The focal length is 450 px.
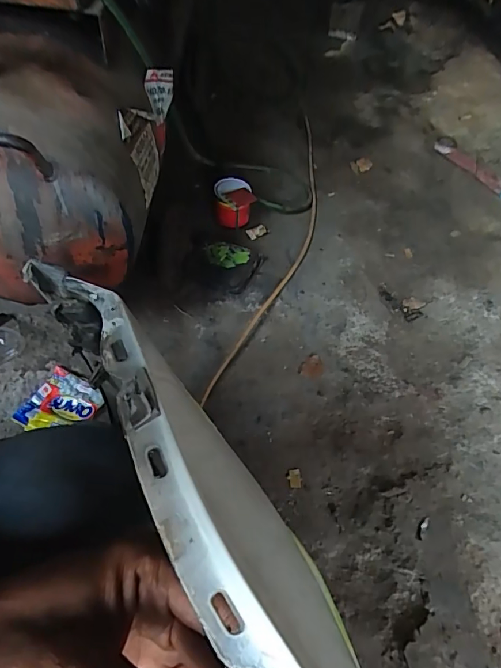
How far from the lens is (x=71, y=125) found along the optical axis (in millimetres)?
457

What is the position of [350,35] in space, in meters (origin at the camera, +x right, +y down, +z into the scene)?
(0.306, -0.907, 1.362)

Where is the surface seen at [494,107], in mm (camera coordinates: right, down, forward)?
(655, -607, 1202)

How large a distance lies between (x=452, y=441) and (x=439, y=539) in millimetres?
151

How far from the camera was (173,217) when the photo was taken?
78.1 centimetres

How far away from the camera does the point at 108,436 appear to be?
0.28 meters

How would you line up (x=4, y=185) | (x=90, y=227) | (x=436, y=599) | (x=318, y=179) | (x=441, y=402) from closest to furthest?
1. (x=4, y=185)
2. (x=90, y=227)
3. (x=436, y=599)
4. (x=441, y=402)
5. (x=318, y=179)

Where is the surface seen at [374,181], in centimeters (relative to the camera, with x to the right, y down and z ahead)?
(28.6, -35.5, 103.8)

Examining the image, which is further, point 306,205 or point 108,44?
point 306,205

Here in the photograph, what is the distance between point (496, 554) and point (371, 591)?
0.563 feet

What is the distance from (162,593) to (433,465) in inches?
23.08

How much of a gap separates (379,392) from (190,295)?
37.4 centimetres

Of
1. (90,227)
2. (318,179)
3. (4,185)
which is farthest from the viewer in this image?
(318,179)

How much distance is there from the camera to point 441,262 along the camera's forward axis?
2.929ft

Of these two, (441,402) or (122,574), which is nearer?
(122,574)

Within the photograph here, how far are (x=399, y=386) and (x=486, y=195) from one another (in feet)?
1.87

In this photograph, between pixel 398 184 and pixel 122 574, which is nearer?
pixel 122 574

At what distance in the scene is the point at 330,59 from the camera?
1405 millimetres

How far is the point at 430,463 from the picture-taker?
2.154ft

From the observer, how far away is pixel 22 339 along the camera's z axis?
73.3cm

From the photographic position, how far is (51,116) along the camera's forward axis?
456 millimetres

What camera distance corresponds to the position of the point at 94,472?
250 millimetres

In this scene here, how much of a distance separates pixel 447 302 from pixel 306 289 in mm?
269
